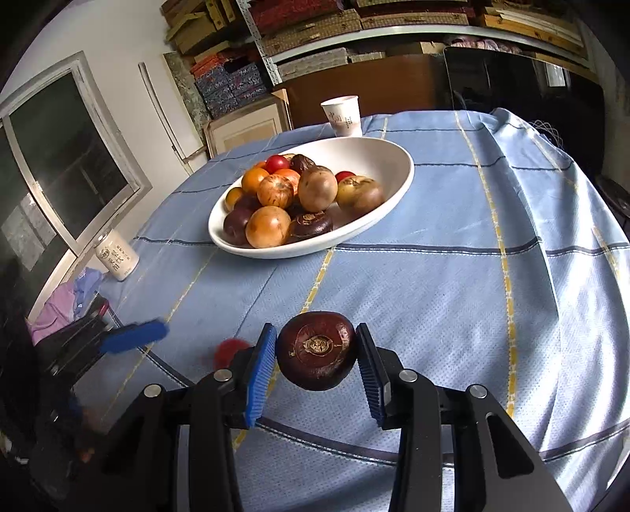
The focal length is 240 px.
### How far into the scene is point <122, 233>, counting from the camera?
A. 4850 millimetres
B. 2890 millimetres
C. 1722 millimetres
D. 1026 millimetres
D.

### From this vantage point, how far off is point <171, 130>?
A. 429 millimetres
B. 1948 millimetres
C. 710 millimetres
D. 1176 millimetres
D.

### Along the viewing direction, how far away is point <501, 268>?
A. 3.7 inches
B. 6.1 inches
B.

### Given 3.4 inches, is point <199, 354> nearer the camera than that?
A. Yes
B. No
B.

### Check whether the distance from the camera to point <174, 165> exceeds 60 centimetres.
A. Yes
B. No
A.

